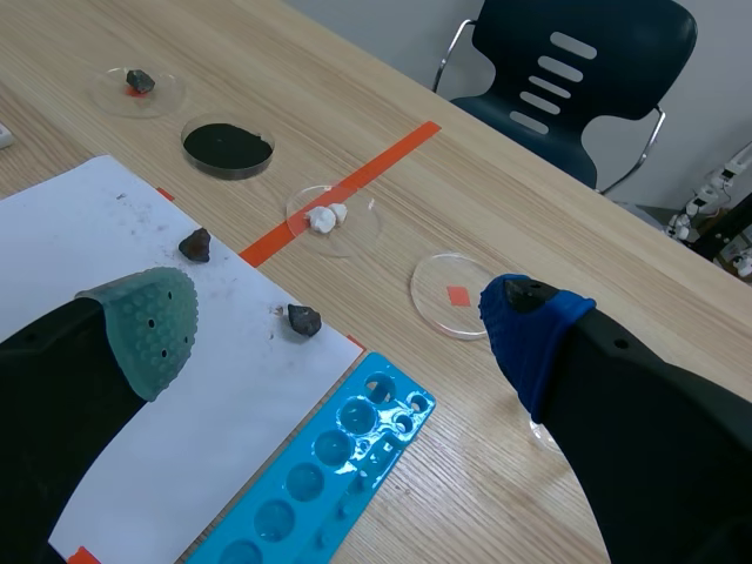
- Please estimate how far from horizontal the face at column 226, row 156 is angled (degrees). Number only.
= 2
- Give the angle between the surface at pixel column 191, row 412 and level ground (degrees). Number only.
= 1
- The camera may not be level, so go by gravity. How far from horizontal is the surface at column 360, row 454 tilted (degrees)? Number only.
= 10
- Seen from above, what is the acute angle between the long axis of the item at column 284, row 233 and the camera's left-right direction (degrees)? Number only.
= 54
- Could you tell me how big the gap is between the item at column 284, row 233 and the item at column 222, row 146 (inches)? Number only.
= 2
